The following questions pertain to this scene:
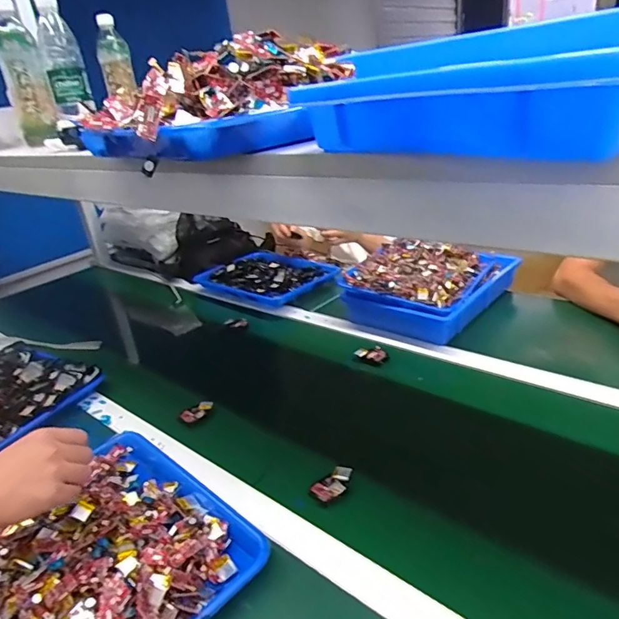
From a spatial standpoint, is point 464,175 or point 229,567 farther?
point 229,567

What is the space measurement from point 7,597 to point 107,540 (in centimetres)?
9.8

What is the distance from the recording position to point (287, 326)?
108.7 centimetres

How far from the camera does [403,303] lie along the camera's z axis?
2.860 ft

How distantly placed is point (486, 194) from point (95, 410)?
742 millimetres

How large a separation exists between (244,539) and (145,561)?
10.4 centimetres

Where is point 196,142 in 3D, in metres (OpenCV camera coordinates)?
(-0.079, -0.117, 0.335)

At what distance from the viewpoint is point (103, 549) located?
51.8 centimetres

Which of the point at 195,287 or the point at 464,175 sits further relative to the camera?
the point at 195,287

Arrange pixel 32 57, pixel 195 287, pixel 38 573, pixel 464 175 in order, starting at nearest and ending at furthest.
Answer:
pixel 464 175
pixel 38 573
pixel 32 57
pixel 195 287

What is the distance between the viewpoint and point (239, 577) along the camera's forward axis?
1.550ft

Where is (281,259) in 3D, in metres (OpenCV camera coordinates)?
(-0.074, -0.130, 1.238)

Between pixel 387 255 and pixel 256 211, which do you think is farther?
pixel 387 255

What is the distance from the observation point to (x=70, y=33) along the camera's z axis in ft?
2.594

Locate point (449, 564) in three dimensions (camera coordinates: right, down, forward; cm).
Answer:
(15.2, 27.6, 51.7)

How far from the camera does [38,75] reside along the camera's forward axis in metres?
0.765

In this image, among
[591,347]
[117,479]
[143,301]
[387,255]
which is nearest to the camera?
[117,479]

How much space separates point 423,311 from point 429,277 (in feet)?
0.327

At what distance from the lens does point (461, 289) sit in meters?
0.880

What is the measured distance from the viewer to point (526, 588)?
19.31 inches

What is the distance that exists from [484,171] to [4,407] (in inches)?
32.10

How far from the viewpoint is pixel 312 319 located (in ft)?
3.317

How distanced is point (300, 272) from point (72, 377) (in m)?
0.553
